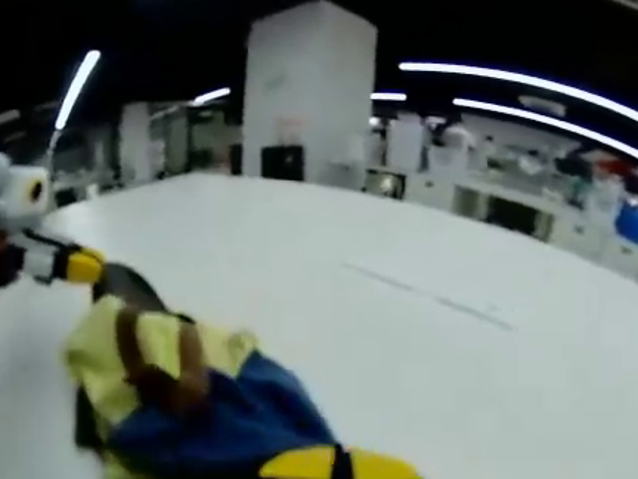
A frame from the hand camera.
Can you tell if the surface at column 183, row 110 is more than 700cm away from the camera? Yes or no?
no

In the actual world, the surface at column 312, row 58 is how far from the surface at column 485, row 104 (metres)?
4.46m

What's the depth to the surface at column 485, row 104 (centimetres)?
535cm

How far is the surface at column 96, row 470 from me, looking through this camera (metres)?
0.14m

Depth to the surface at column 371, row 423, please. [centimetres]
21cm

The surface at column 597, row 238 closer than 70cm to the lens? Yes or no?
no

